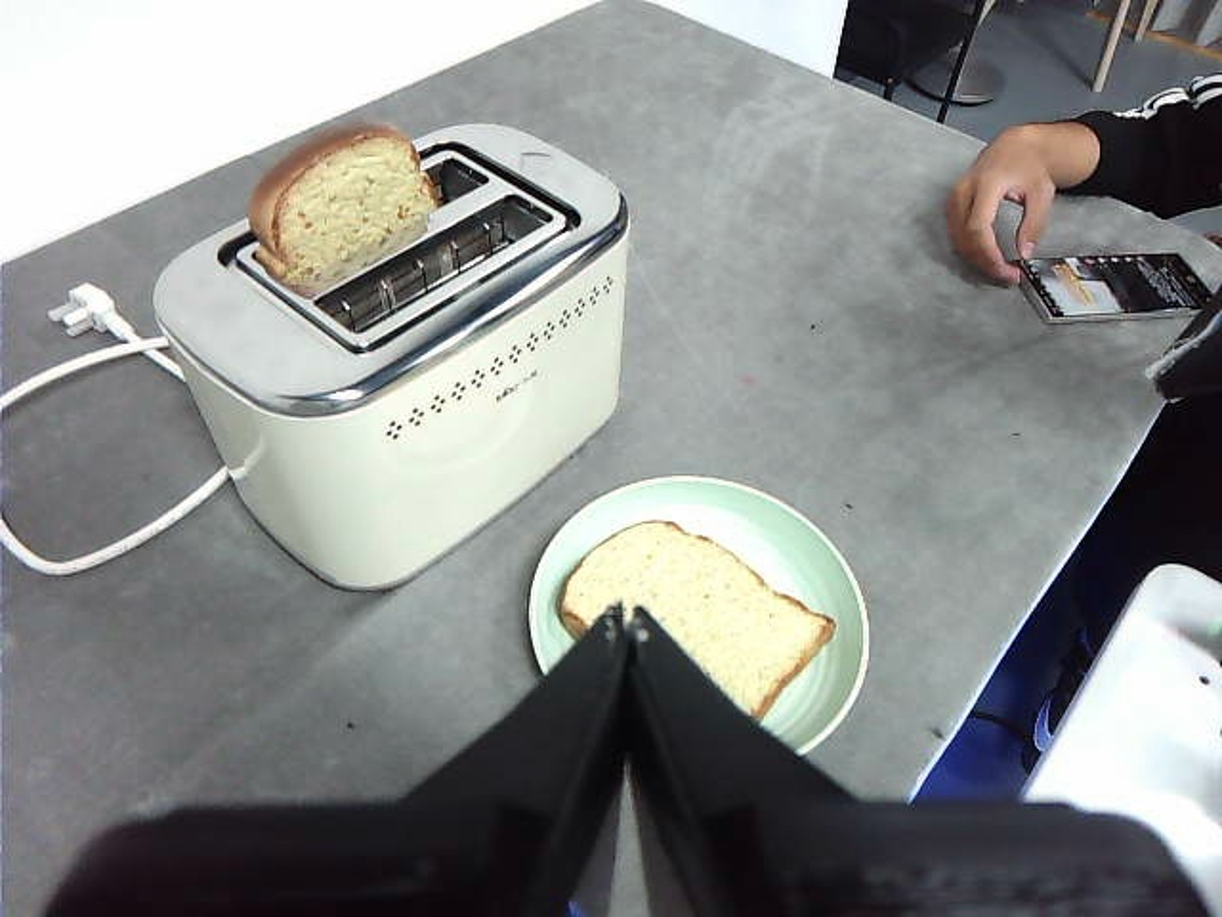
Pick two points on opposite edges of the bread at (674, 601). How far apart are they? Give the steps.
Real span ≈ 14.9 cm
Edges: (582, 560), (809, 662)
Apparent span = sqrt((809 - 582)^2 + (662 - 560)^2) = 249 px
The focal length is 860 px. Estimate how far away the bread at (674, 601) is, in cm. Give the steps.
Depth = focal length * real span / apparent span = 860 * 14.9 / 249 = 51.5 cm
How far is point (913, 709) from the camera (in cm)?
50.5
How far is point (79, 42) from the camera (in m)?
0.680
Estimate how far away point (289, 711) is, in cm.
48.7
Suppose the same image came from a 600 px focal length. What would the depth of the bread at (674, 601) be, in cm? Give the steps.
Depth = focal length * real span / apparent span = 600 * 14.9 / 249 = 35.9 cm
